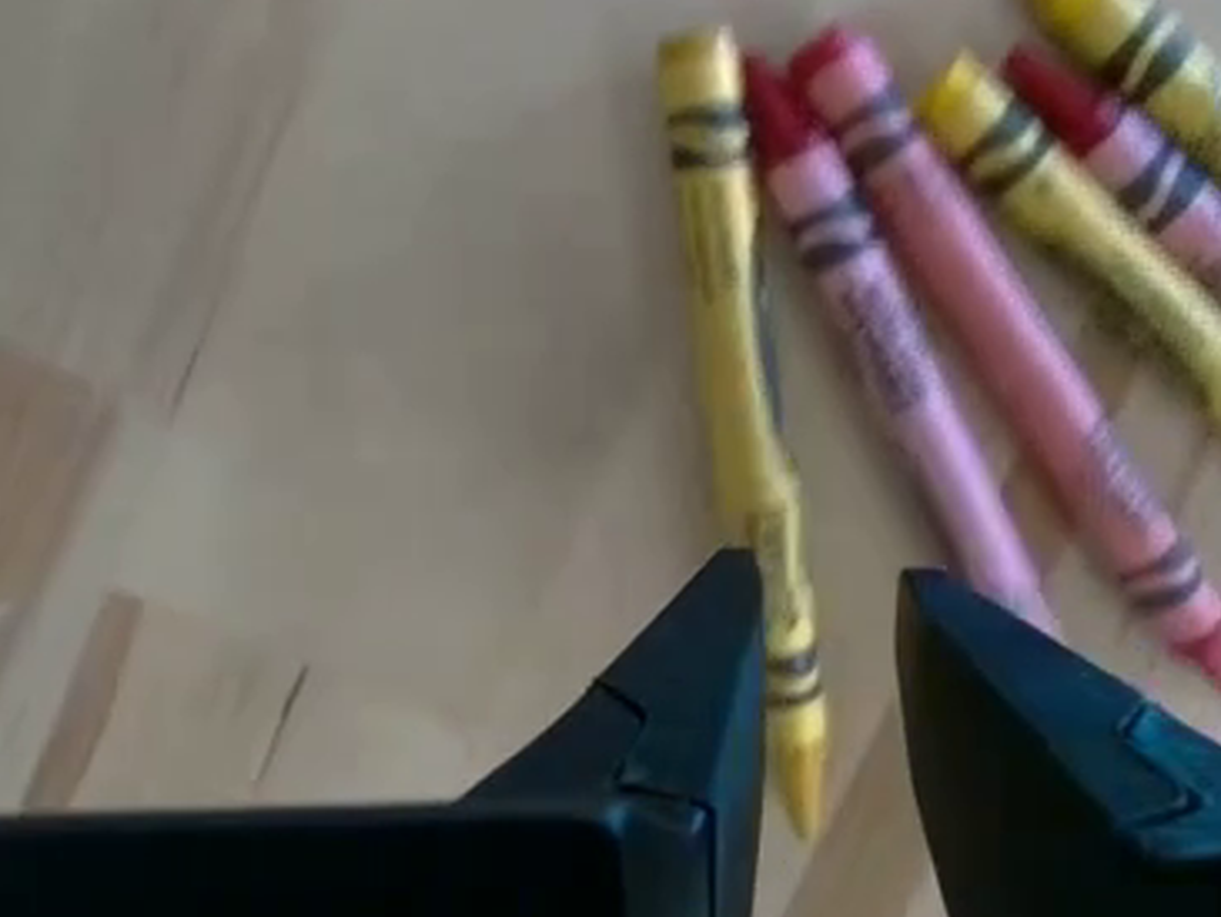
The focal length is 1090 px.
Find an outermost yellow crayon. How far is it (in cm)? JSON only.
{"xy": [700, 55], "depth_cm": 11.5}
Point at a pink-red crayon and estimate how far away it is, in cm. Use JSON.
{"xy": [938, 232], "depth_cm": 11.7}
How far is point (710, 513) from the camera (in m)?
0.13
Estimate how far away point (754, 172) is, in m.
0.12
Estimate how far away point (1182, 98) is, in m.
0.12
